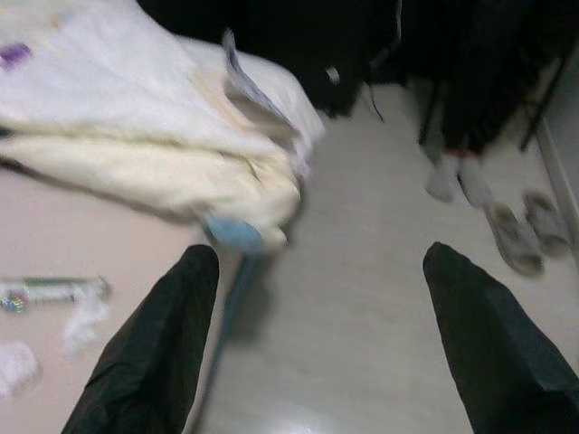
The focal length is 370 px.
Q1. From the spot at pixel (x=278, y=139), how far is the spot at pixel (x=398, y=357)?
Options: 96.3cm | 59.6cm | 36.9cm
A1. 59.6cm

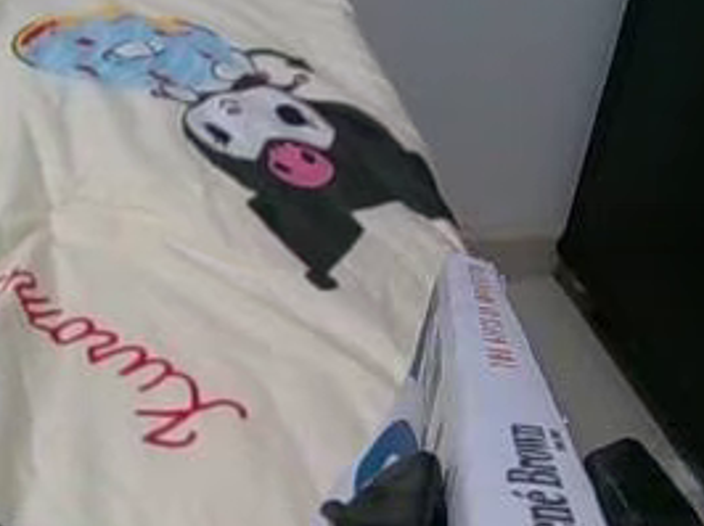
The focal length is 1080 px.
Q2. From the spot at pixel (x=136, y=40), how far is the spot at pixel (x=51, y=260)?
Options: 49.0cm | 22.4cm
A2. 22.4cm

